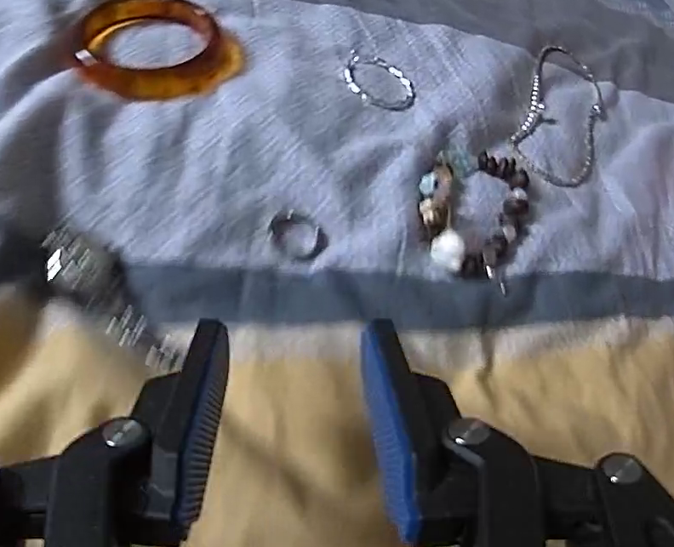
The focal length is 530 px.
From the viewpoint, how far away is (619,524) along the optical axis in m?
0.065

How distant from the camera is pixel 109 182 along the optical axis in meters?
0.180

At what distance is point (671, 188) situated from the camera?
1.006ft

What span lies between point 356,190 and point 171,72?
100 millimetres

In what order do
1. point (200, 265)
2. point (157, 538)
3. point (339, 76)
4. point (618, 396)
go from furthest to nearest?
1. point (339, 76)
2. point (618, 396)
3. point (200, 265)
4. point (157, 538)

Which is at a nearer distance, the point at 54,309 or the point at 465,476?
the point at 465,476

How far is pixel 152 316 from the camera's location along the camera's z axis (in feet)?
0.539

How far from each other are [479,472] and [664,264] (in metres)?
0.247

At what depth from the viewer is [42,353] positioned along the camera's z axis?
141mm

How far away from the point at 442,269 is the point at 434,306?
0.058 feet

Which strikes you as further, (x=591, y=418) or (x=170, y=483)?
(x=591, y=418)

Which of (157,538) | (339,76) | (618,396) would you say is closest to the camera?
(157,538)

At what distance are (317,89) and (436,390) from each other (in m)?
0.177

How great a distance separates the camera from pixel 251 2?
0.262 m

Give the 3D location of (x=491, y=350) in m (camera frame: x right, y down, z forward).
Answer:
(0.060, 0.031, 0.196)

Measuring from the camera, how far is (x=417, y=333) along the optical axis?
0.190m

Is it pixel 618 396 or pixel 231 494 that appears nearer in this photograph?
pixel 231 494

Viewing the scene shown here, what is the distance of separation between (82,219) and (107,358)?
2.11 inches

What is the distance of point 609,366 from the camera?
208mm

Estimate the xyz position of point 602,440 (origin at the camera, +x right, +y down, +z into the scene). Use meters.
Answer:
(0.108, 0.071, 0.186)

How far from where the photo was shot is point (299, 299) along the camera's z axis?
0.183 meters

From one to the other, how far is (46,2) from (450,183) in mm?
220

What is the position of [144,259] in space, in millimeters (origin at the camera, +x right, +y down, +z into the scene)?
(-66, -4, 172)
